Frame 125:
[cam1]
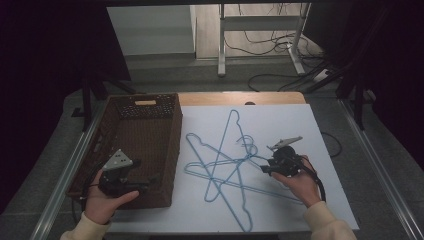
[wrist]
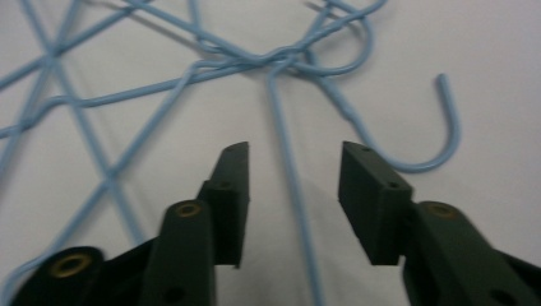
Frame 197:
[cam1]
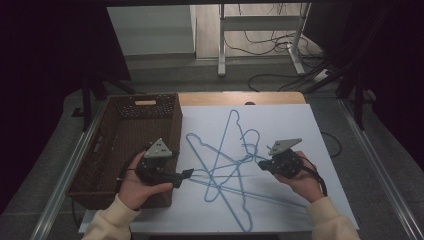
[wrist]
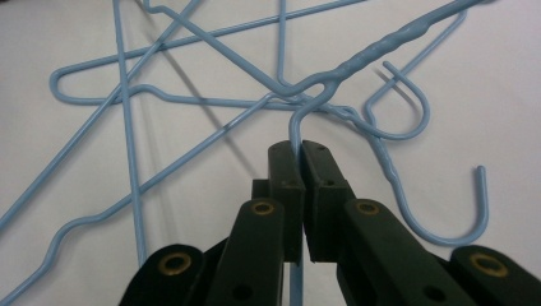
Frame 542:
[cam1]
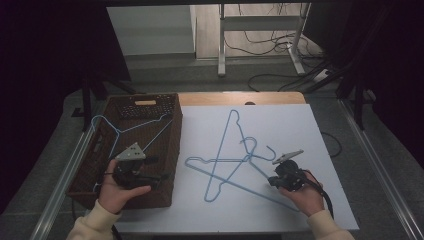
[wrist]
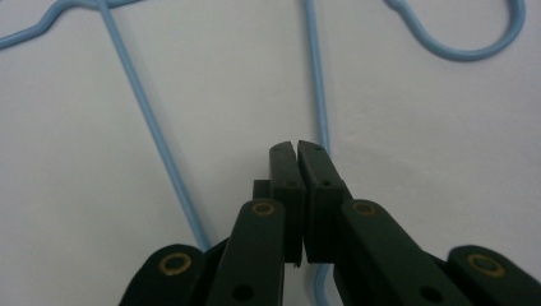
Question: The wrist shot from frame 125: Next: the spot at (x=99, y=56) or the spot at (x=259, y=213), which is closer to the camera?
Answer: The spot at (x=259, y=213)

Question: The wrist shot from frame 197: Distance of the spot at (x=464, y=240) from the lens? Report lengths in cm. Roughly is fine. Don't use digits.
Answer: Sixteen centimetres

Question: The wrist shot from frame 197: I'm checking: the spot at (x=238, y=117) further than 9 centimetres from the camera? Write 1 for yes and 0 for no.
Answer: 1

